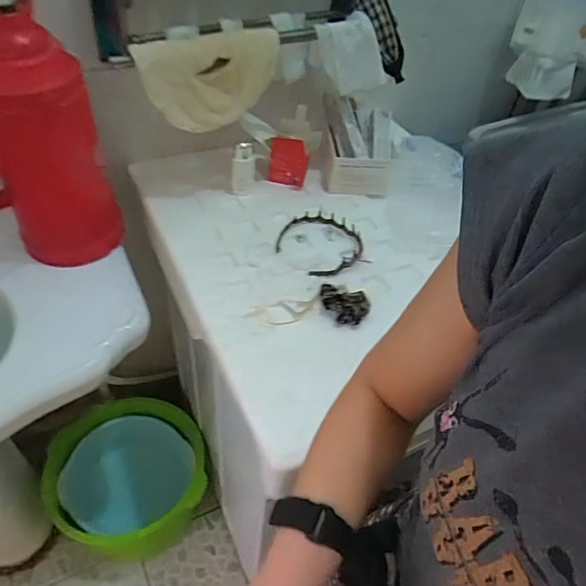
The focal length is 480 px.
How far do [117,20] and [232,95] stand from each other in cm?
20.1

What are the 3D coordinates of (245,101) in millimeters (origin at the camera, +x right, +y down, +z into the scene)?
(-83, -331, 835)

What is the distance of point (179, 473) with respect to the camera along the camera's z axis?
4.215ft

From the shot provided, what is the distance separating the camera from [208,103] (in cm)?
78.3

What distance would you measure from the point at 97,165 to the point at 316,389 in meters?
0.488

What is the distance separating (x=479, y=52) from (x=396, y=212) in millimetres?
581

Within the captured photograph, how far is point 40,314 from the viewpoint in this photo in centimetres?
74.3

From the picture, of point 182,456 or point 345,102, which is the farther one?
point 182,456

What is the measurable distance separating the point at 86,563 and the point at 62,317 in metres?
0.806

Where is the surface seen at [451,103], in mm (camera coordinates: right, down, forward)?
(410, -492, 1253)

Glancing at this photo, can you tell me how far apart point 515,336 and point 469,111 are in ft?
4.048

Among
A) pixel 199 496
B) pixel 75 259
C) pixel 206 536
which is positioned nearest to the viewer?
pixel 75 259

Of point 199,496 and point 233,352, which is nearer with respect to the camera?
point 233,352

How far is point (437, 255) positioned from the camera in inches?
33.29

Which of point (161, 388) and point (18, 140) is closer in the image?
point (18, 140)

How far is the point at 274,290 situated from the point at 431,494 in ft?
1.570

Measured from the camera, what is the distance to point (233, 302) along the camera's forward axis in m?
0.724

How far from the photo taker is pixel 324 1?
2.882ft

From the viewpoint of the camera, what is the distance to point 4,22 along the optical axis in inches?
23.37

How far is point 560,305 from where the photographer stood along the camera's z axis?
0.227 m

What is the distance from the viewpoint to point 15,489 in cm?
116.5

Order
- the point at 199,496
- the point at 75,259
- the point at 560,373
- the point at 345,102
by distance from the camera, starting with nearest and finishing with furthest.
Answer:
the point at 560,373
the point at 75,259
the point at 345,102
the point at 199,496

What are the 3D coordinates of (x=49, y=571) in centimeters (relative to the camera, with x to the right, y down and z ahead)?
(-59.7, 68.2, 118.2)
